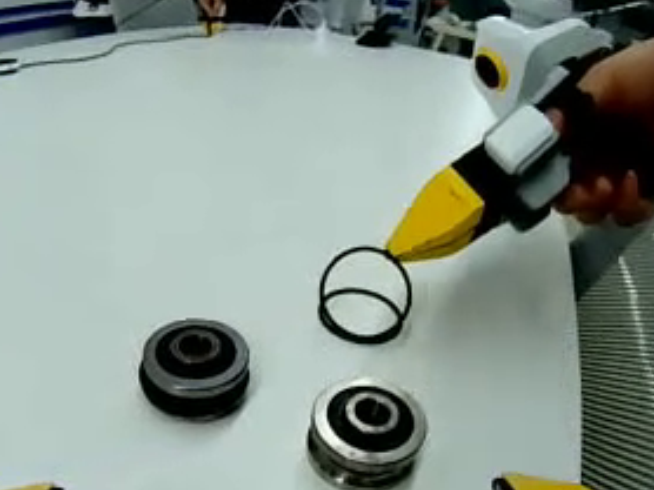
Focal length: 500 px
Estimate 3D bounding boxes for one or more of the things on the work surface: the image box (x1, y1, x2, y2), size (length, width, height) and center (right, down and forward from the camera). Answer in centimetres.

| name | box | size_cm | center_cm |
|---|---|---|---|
| black pulley wheel | [139, 318, 249, 422] | [4.1, 3.8, 2.2] | [-5.1, 5.0, 18.6] |

